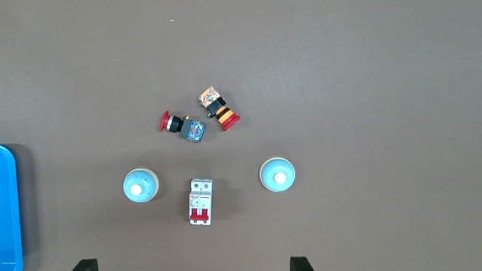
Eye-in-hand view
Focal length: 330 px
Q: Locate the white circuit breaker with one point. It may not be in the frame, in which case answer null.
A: (x=199, y=201)
